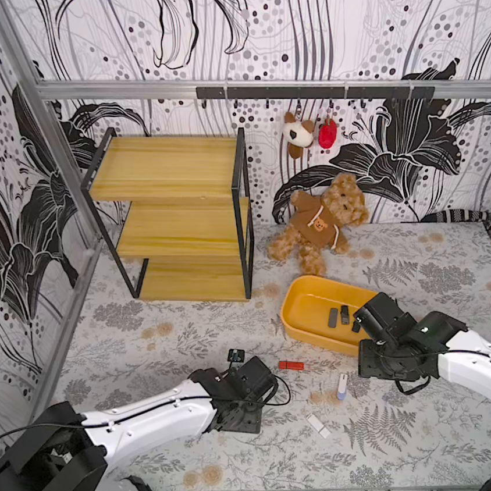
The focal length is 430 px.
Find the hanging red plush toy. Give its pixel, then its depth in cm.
(328, 131), 95.9 cm
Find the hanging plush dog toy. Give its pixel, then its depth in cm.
(299, 135), 96.3 cm
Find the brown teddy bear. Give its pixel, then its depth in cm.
(321, 223), 112.2 cm
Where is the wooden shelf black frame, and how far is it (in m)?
(175, 215), 1.023 m
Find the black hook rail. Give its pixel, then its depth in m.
(201, 92), 0.921 m
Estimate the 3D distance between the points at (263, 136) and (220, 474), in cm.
76.5
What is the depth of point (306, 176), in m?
1.153
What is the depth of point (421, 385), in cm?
65.4
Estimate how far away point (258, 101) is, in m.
0.990
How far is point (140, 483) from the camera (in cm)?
68.8
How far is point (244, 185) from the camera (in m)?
1.040
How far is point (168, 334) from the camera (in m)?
1.021
